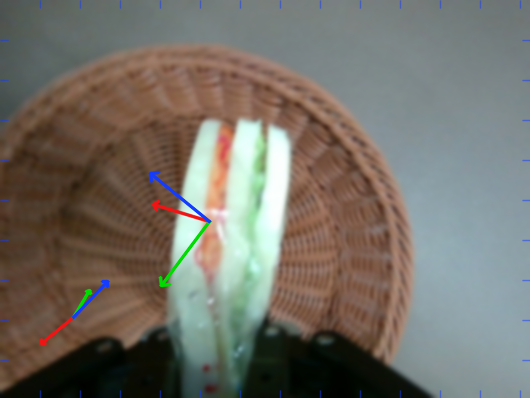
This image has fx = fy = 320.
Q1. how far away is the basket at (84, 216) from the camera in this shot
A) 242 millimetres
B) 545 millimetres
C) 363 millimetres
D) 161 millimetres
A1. A)

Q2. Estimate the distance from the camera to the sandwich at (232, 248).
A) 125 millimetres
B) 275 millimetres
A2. A)

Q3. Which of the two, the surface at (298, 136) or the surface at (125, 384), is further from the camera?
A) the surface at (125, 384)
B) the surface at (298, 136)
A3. B)

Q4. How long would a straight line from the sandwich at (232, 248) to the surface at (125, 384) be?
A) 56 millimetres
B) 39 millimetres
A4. A)

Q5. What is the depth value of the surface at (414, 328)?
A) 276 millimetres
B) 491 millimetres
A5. A)

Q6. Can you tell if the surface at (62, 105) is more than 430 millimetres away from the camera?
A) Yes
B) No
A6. B)

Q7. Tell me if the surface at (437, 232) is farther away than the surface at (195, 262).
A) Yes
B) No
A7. A)

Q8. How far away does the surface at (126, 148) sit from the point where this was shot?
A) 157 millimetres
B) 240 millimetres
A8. B)

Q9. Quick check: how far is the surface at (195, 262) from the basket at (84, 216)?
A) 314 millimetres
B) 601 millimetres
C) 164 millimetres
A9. C)

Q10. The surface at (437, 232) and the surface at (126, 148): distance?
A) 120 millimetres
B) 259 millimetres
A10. B)

